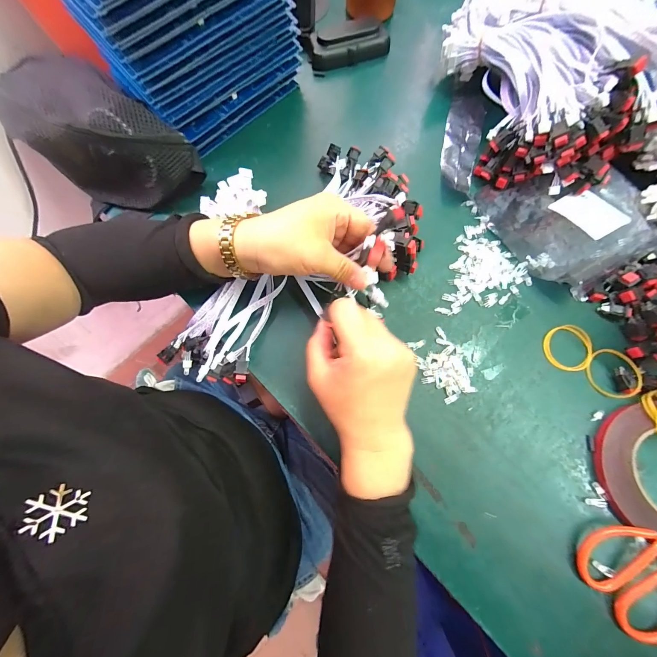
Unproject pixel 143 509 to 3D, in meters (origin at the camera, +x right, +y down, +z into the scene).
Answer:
(-0.107, 0.104, 0.170)

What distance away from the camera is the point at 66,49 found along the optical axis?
35.3cm

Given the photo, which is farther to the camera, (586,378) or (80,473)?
(586,378)

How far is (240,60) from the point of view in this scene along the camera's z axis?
0.339 meters

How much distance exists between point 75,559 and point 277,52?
503mm

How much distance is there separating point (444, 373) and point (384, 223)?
16.0cm

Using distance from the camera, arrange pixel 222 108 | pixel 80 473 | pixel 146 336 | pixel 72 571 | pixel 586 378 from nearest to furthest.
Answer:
pixel 72 571 → pixel 80 473 → pixel 586 378 → pixel 222 108 → pixel 146 336

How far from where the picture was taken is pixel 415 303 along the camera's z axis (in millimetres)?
322

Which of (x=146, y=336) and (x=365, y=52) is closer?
(x=365, y=52)

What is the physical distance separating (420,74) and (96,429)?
56.0 cm

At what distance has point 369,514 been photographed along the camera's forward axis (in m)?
0.216

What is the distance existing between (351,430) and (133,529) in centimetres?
14.2

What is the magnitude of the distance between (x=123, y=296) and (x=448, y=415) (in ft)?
1.194

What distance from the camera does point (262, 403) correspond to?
419 mm

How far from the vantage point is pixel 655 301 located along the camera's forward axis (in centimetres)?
29.0

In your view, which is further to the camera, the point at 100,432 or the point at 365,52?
the point at 365,52

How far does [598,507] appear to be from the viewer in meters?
0.265

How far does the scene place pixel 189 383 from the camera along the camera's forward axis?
40.3 cm

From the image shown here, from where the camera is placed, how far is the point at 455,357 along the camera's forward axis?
0.300 meters

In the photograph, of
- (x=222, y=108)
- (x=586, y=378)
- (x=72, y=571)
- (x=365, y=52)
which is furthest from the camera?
(x=365, y=52)

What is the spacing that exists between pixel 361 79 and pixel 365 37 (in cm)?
4.6

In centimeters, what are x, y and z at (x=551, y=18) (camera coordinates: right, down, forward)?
(23.0, -32.0, 30.5)

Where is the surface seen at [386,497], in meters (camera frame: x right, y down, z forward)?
(0.043, 0.124, 0.216)
